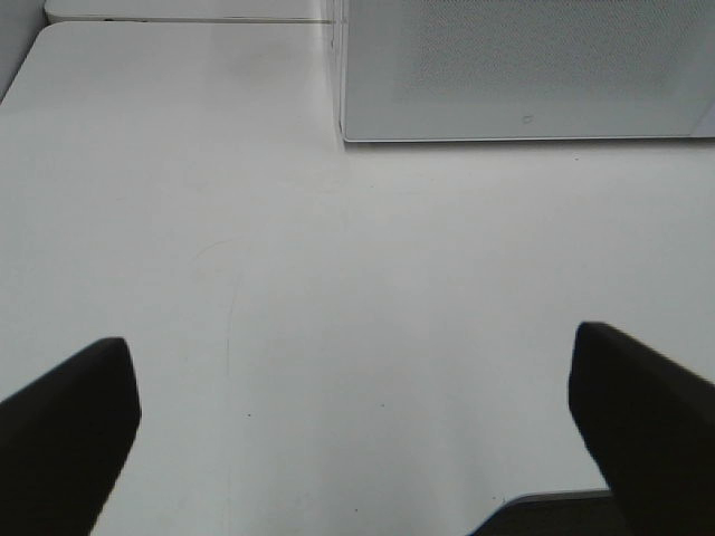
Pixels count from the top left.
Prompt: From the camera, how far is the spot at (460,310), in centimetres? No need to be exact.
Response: About 43cm

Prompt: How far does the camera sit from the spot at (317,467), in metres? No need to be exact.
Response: About 0.35m

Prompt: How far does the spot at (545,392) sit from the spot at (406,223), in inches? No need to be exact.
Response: About 7in

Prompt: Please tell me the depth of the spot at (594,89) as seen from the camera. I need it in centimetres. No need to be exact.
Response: About 50cm

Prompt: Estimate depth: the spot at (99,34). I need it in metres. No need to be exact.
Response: About 0.65m

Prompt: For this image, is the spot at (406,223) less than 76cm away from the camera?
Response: Yes

